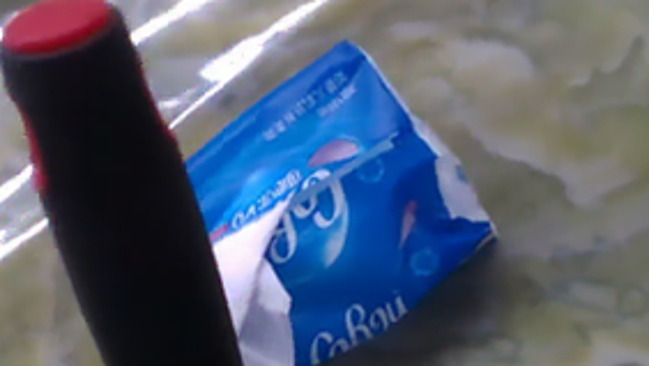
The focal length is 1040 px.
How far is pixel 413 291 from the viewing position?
15.86 inches

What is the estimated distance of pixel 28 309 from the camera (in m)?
0.466

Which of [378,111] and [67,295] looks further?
[67,295]

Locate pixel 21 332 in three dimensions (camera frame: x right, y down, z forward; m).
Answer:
(-0.138, 0.068, 0.464)

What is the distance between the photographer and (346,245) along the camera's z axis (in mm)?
396

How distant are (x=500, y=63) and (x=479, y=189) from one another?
56 mm

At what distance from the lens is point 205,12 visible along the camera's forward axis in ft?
1.599

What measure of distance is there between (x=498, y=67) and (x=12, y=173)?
230 mm

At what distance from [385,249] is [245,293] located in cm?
5.6

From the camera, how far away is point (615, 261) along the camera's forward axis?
41.7cm

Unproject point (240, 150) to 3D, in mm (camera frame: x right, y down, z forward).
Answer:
(-35, -13, 429)

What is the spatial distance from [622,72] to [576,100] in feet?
0.069

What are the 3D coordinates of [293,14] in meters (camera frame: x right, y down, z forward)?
(-0.014, -0.077, 0.477)

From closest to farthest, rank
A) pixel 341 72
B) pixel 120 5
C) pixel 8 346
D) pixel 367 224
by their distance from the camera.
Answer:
pixel 367 224 → pixel 341 72 → pixel 8 346 → pixel 120 5

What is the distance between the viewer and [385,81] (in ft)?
1.346

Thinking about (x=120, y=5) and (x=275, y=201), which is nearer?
(x=275, y=201)

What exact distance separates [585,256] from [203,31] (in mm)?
199

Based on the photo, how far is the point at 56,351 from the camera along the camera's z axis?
0.458m

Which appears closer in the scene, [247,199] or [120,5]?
[247,199]

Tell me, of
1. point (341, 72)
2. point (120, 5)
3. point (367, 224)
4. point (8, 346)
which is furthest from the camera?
point (120, 5)

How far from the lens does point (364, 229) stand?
395mm

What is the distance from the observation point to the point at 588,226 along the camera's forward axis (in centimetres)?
42.2

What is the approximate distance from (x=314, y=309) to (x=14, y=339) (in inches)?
5.99
